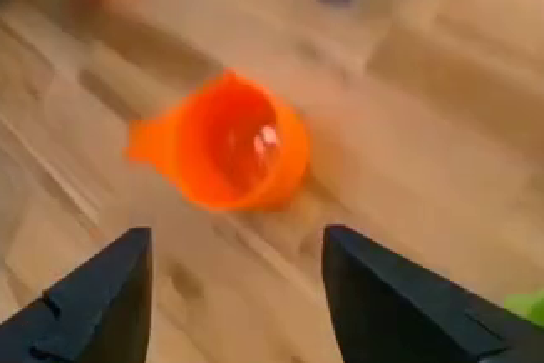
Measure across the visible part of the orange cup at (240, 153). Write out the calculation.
Real span ~ 9.7 cm
Edges: (178, 106), (294, 194)
Apparent span = sqrt((294 - 178)**2 + (194 - 106)**2) = 146 px
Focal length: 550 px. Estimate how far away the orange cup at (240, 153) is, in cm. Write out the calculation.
Distance from the camera = focal length * real span / apparent span = 550 * 9.7 / 146 = 36.5 cm
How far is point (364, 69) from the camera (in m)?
0.356
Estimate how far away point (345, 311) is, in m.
0.094
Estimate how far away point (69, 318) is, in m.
0.067
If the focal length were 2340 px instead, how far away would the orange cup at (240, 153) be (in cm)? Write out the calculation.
Distance from the camera = focal length * real span / apparent span = 2340 * 9.7 / 146 = 155.5 cm
